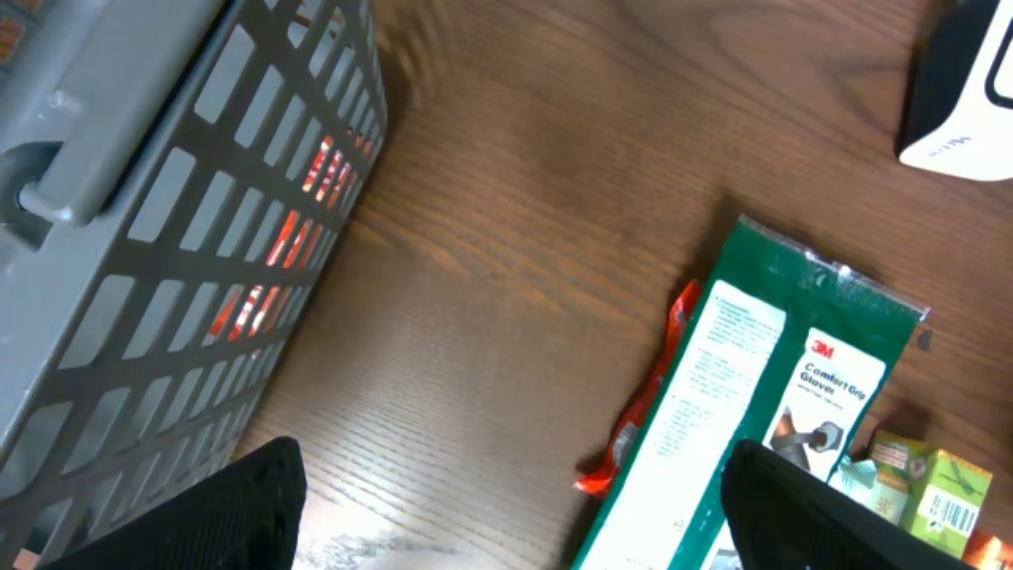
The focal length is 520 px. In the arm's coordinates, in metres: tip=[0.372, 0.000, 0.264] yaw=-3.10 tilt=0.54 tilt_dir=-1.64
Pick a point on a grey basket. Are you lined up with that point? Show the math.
Grey basket: at (163, 255)
Where the gripper would land: (481, 364)
Gap right in the picture ≈ -0.093 m
Gap up in the picture ≈ 0.045 m
Picture right, in the arm's axes = (cos(yaw), sin(yaw)) = (cos(-3.10), sin(-3.10)) = (-0.999, -0.042)
Picture up, in the arm's axes = (-sin(yaw), cos(yaw)) = (0.042, -0.999)
Move = gap right × picture right + gap up × picture up = -0.093 × (-0.999, -0.042) + 0.045 × (0.042, -0.999) = (0.095, -0.041) m
Target = tip + move = (0.372, 0.000) + (0.095, -0.041) = (0.467, -0.041) m
Distance to move = √(0.095² + (-0.041)²) = 0.103 m
Lined up (within 0.02 m)? 0.103 ≥ 0.02, so no
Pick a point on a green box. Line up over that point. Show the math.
Green box: at (952, 482)
Where the gripper would land: (481, 364)
Gap right in the picture ≈ 0.295 m
Gap up in the picture ≈ -0.068 m
Picture right, in the arm's axes = (cos(yaw), sin(yaw)) = (cos(-3.10), sin(-3.10)) = (-0.999, -0.042)
Picture up, in the arm's axes = (-sin(yaw), cos(yaw)) = (0.042, -0.999)
Move = gap right × picture right + gap up × picture up = 0.295 × (-0.999, -0.042) + (-0.068) × (0.042, -0.999) = (-0.298, 0.056) m
Target = tip + move = (0.372, 0.000) + (-0.298, 0.056) = (0.074, 0.056) m
Distance to move = √((-0.298)² + 0.056²) = 0.303 m
Lined up to begin with (within 0.02 m)? 0.303 ≥ 0.02, so no
